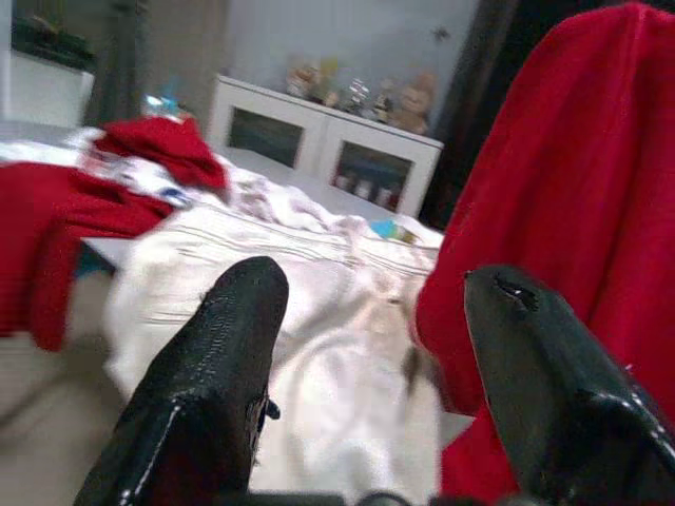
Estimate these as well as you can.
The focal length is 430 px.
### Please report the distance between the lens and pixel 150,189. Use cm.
Roughly 49.4 centimeters

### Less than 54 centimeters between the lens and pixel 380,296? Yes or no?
Yes

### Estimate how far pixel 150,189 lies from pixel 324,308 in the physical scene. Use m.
Roughly 0.298 meters

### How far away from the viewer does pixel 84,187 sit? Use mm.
Roughly 484 millimeters

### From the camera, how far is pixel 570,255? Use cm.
Roughly 20.0 centimeters

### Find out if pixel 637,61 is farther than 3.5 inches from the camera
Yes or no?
Yes

